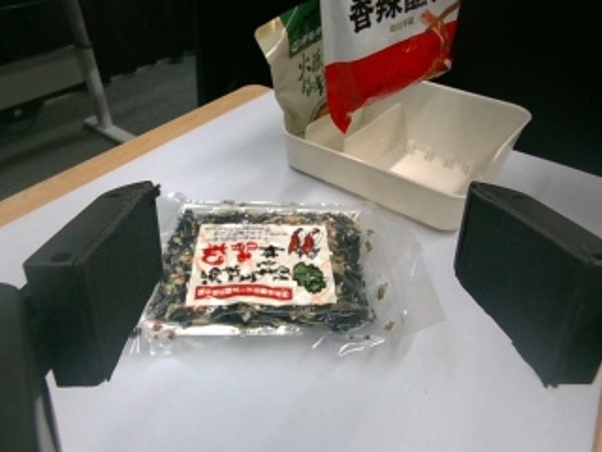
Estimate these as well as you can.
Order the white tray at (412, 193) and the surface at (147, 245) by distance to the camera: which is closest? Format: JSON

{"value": "surface at (147, 245)"}

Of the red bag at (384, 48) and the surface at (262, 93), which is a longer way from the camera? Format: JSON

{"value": "surface at (262, 93)"}

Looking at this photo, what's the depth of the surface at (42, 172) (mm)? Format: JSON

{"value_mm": 1604}

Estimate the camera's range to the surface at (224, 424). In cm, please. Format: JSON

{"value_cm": 26.2}

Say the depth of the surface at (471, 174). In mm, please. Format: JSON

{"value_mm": 489}

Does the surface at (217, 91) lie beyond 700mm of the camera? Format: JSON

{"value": true}

